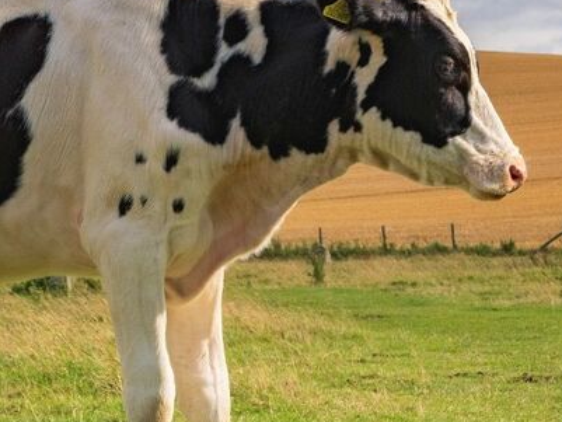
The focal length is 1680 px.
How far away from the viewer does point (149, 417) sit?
7775mm

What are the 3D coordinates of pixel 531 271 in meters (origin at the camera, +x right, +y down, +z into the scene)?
(5.77, 1.39, 38.38)

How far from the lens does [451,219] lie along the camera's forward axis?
66.5 m

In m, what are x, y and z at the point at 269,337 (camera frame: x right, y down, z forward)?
(-0.14, 1.57, 20.98)

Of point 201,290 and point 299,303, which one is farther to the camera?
point 299,303

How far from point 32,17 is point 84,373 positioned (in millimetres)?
7823

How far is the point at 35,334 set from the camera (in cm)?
1781

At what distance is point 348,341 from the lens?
2228 cm

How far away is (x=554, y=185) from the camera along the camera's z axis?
73.4 metres

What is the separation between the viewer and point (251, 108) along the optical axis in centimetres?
814

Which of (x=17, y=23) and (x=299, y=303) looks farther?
(x=299, y=303)

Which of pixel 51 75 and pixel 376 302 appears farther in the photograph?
pixel 376 302

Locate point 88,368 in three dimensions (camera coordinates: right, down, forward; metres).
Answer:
(-1.82, 1.49, 16.14)

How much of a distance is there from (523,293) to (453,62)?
82.4 feet

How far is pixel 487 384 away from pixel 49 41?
11.1 meters

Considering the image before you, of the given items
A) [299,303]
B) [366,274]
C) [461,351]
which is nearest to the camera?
[461,351]

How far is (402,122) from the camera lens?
7943 millimetres

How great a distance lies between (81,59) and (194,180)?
868 millimetres

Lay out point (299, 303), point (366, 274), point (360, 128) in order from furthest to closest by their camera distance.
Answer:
point (366, 274)
point (299, 303)
point (360, 128)

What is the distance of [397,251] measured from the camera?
46685 millimetres

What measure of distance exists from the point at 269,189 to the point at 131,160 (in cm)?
78

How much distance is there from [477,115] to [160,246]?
1.61 meters

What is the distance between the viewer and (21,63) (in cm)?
838
